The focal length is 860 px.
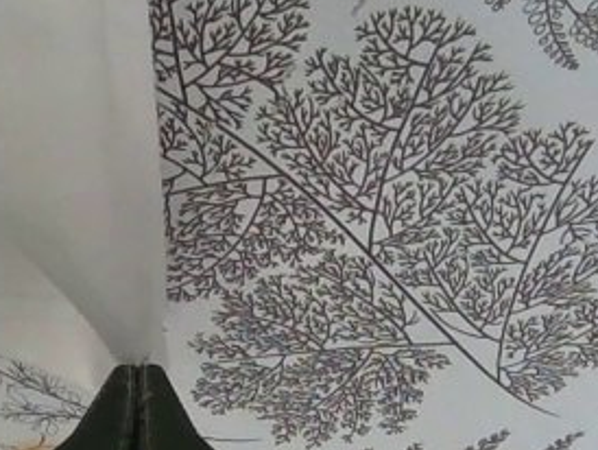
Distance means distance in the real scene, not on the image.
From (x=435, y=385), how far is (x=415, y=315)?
0.025 m

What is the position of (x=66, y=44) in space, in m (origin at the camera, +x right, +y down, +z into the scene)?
(-0.037, -0.029, 0.134)

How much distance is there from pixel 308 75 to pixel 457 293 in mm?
63

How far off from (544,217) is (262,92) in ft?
0.203

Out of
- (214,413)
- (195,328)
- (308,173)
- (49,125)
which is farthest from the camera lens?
(214,413)

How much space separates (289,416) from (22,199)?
0.092 metres

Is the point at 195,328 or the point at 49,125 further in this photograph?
the point at 195,328

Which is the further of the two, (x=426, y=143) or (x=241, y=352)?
(x=241, y=352)

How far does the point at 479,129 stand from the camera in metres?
0.160

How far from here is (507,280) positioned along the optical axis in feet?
0.608

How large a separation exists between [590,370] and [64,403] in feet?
0.400

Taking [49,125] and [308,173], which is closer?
[49,125]

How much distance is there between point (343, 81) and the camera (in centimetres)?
15.1

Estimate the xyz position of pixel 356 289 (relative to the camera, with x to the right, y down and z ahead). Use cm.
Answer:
(1.1, 1.4, 18.3)

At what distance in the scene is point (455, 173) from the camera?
6.53 inches

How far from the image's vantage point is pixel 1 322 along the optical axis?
179 mm

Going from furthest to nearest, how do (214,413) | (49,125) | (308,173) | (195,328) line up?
(214,413) > (195,328) > (308,173) > (49,125)

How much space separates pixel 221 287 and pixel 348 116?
47mm

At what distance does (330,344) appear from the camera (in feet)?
0.636

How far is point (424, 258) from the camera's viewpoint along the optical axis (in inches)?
7.05

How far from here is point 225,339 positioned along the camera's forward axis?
190mm

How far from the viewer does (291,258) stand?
0.176 meters

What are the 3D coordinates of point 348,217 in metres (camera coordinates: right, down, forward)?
(0.009, -0.001, 0.170)
